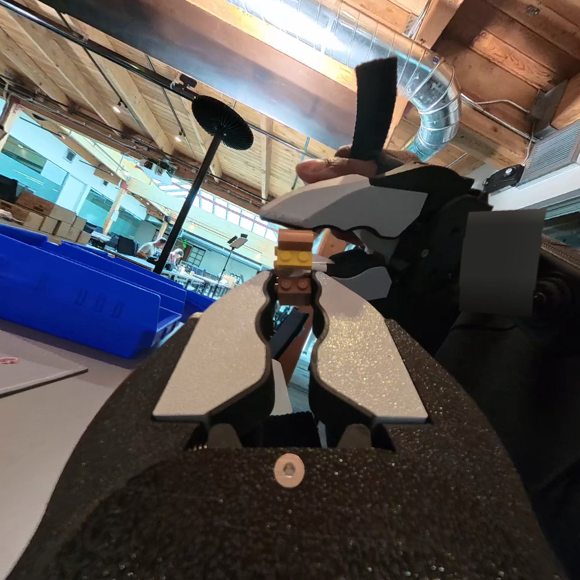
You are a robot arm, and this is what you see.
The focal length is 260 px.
Q: Compare the table at pixel <36, 453> with the surface at <347, 323>: which one is closer to the camera?
A: The surface at <347, 323>.
Q: How far does the surface at <365, 227> lie from the point of view of this shot, in inches?
A: 5.5 inches.
Q: I need to know: is the surface at <325, 248> over 100 inches from the camera?
A: Nope.
Q: Camera distance of the surface at <394, 146>, in inches?
A: 126.7 inches.
Q: whether the surface at <543, 465> is farther from the viewer than the surface at <522, 162>
A: Nope.
Q: What distance separates the surface at <121, 271> from the camera, in inches?
A: 21.0 inches.
